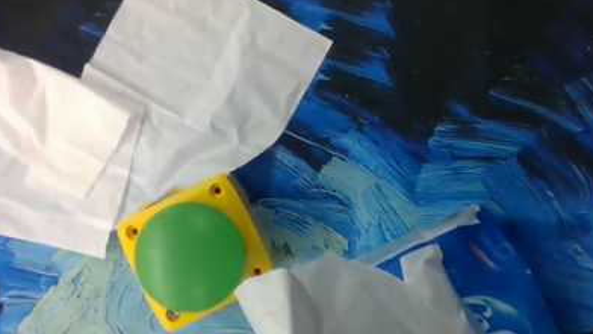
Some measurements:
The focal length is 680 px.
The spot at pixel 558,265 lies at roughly 17.6 in from the camera.
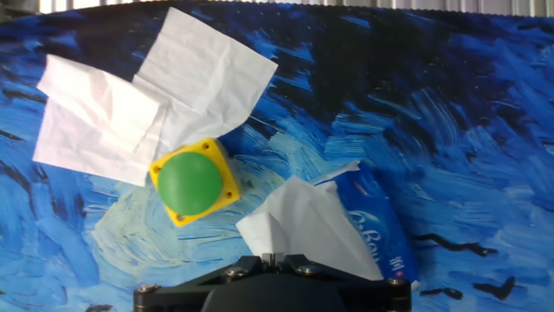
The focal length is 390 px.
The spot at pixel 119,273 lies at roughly 17.6 in from the camera.
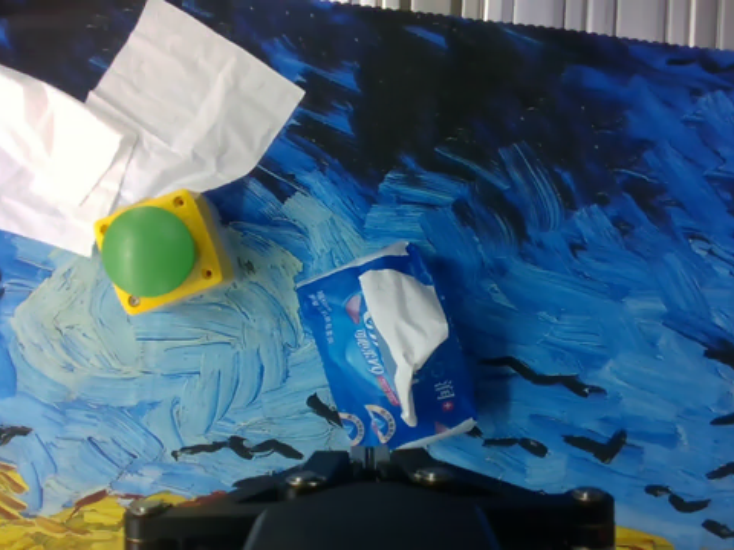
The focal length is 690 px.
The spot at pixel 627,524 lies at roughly 20.6 in from the camera.
